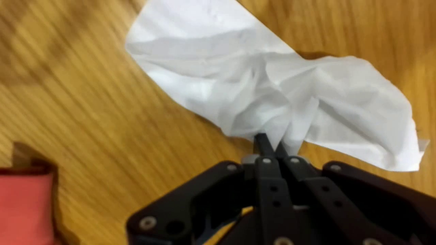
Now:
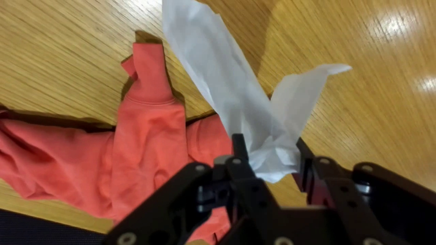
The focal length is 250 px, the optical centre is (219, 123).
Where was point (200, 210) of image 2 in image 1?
on the gripper
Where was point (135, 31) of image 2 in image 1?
[17, 143]
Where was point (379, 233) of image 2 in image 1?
on the gripper
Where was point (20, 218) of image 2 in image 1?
out of view
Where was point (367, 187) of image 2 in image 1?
on the gripper
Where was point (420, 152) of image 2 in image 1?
out of view
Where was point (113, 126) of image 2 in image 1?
out of view
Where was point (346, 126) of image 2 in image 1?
out of view
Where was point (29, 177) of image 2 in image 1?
out of view
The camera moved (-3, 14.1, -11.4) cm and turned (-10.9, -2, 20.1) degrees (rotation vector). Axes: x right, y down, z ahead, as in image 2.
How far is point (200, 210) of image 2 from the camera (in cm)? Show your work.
Same point in image 1: it moves with the camera, so can't triangulate
Depth ≈ 11.9 cm
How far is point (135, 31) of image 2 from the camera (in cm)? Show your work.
Same point in image 1: (17, 143)
Lens distortion: small
With the camera's turn undone = (17, 143) rotated by (10.9, 2, -20.1) degrees = (45, 160)
Parallax in y = 160 - 31 = 129 px
Pixels from centre = 160 - 123 = 37 px
Depth = (focal length * move down - pixels from centre * move ahead) / parallax = (250 * 14.1 - 37 * (-11.4)) / 129 = (3525 - (-421.8)) / 129 = 3946.8 / 129 = 30.6 cm
